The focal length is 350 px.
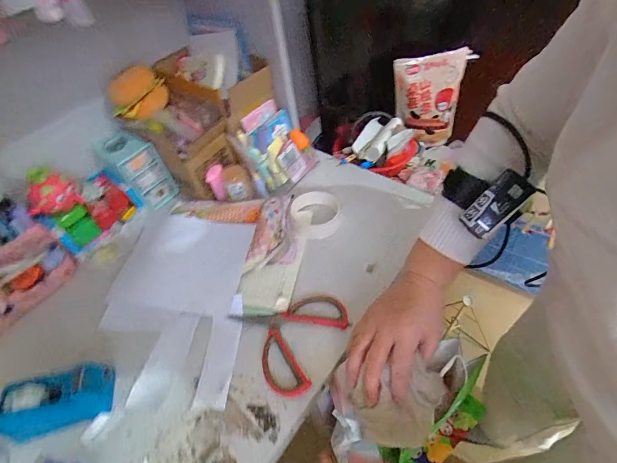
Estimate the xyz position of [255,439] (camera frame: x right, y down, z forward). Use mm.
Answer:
(-58, 230, 407)

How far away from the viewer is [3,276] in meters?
0.532

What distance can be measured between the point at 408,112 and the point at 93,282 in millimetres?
753

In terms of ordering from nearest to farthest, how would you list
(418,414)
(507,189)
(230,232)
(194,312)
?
1. (507,189)
2. (418,414)
3. (194,312)
4. (230,232)

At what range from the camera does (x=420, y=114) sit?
0.868 m

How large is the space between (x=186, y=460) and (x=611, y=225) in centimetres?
44.7

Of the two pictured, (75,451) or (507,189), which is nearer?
(507,189)

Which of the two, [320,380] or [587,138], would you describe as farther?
[320,380]

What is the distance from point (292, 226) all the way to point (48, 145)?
395 millimetres

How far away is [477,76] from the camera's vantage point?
40.45 inches

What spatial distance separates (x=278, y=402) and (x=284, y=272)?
6.63 inches

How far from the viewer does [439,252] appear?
0.398 meters

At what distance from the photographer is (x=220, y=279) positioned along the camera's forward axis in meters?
0.513

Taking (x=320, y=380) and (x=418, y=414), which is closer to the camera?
(x=418, y=414)

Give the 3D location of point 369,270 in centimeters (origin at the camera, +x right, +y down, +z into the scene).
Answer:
(9.0, 5.6, 51.8)

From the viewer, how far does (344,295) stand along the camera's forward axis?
0.497 meters

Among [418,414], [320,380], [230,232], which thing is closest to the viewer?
[418,414]

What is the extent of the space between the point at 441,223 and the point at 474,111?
875mm

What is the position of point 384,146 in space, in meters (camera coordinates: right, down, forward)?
(0.144, -0.163, 0.659)

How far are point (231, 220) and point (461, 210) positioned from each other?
350 mm

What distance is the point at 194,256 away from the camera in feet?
1.747

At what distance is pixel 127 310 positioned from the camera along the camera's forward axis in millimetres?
516

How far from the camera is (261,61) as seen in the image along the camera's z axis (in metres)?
0.602
